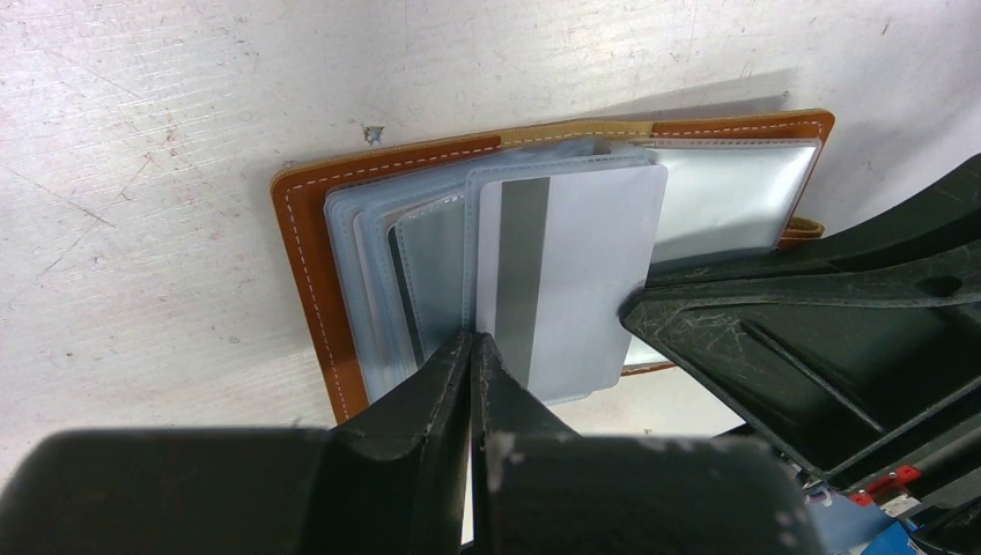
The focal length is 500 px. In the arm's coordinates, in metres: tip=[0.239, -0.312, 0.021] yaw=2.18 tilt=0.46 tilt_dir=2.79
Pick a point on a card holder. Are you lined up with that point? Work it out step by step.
Card holder: at (303, 231)
Where the gripper would land: (454, 309)
Gap right in the image ~ -0.039 m
Gap up in the image ~ 0.040 m
Image right, in the arm's axes = (cos(yaw), sin(yaw)) = (cos(2.18), sin(2.18)) = (-0.572, 0.820)
Image up, in the arm's axes = (-sin(yaw), cos(yaw)) = (-0.820, -0.572)
Move = gap right * image right + gap up * image up = -0.039 * (-0.572, 0.820) + 0.040 * (-0.820, -0.572) = (-0.010, -0.055) m
New position = tip + move = (0.239, -0.312) + (-0.010, -0.055) = (0.229, -0.367) m
Distance to move = sqrt((-0.010)**2 + (-0.055)**2) = 0.056 m
Lined up (within 0.02 m)? 0.056 >= 0.02, so no
